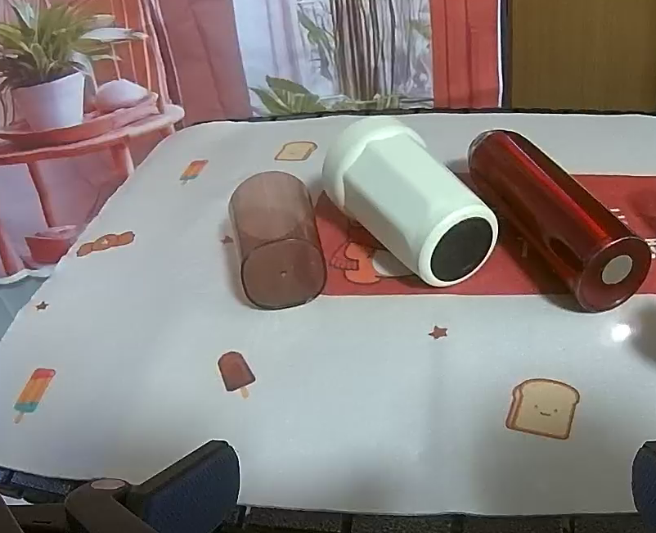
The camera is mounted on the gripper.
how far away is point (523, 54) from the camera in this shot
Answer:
33 in
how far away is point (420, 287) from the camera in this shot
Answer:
18 in
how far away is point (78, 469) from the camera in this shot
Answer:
14 in
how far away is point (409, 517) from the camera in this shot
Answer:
12 in
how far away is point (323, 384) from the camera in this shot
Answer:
16 in
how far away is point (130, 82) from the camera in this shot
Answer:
36 in
